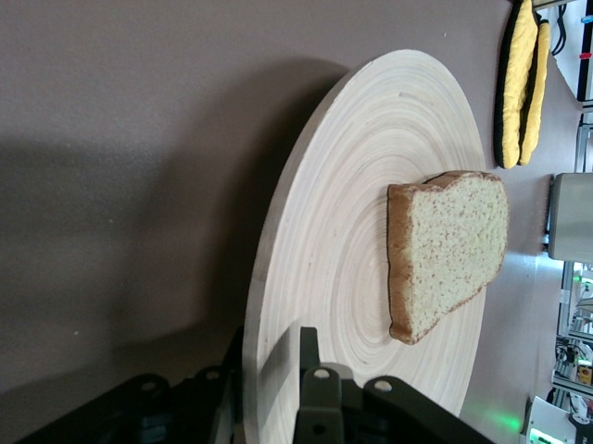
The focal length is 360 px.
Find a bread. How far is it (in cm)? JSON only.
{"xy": [447, 226], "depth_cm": 26.9}
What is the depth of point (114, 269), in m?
0.131
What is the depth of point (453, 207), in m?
0.269
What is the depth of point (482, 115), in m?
0.460
